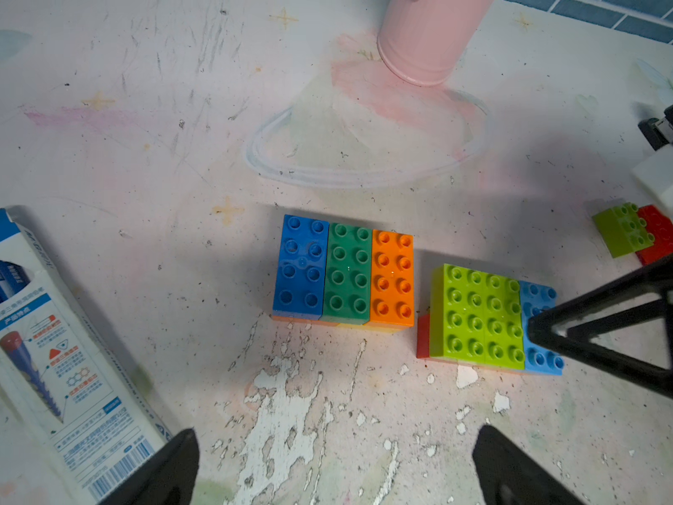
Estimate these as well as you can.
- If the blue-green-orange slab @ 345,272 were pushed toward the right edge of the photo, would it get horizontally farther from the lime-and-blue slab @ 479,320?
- no
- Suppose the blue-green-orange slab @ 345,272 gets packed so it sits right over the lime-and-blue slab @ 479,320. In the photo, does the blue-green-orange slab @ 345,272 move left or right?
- right
